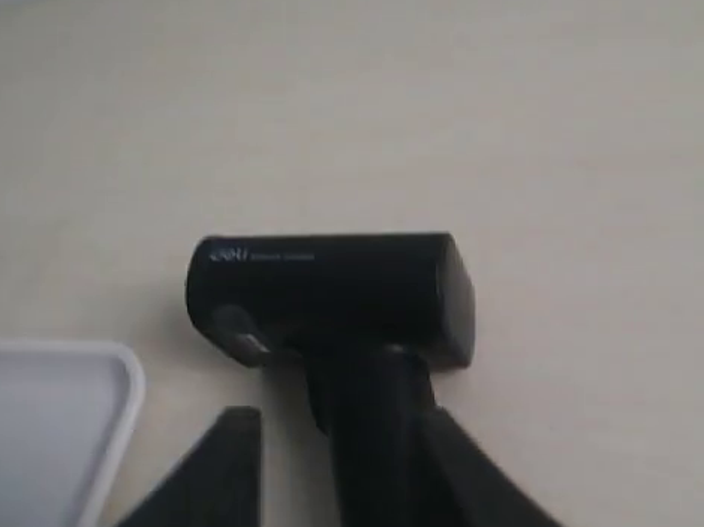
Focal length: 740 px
What's the z-distance of the point at x=90, y=463 from the camera in cm? No need to be exact.
33
At what distance from the camera does the point at x=571, y=17 appear in cm? No need to be exact.
40
How far away from the viewer does the scanner at x=334, y=286 sit in cm? No need to be exact. Not visible? Then just say N/A.
25
